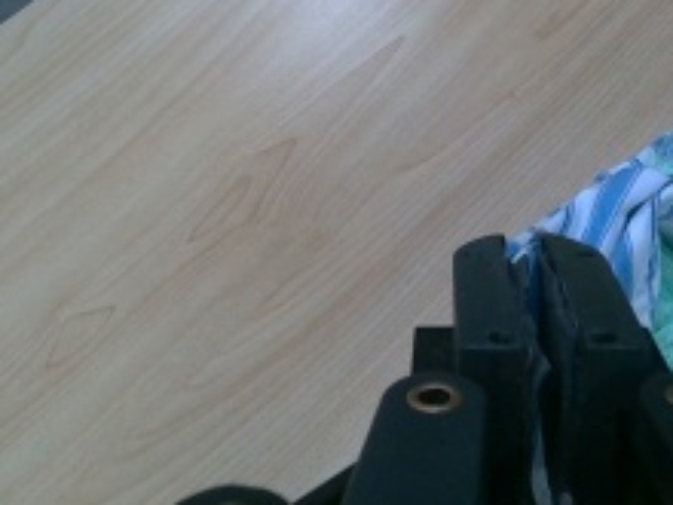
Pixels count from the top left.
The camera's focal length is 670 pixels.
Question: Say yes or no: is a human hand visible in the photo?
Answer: No

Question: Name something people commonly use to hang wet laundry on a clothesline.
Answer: Clothespins

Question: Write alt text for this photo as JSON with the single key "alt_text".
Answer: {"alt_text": "A black robotic gripper above a light wood-grain surface, with blue, white and green striped fabric at the right edge."}

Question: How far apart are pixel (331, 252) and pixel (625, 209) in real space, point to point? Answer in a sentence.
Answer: The direct distance between pixel (331, 252) and pixel (625, 209) works out to 174 mm.

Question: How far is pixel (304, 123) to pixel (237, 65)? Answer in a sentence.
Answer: Measured point to point, pixel (304, 123) and pixel (237, 65) are 52 mm apart.

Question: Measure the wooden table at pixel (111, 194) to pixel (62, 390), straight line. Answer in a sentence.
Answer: As the crow flies, the wooden table at pixel (111, 194) to pixel (62, 390) is 86 mm.

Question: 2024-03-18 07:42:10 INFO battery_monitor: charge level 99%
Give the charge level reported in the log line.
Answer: 99%

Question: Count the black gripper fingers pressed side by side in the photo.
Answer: Two

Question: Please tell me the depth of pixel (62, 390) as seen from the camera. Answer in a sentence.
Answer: Measured from the camera, pixel (62, 390) is 264 mm away.

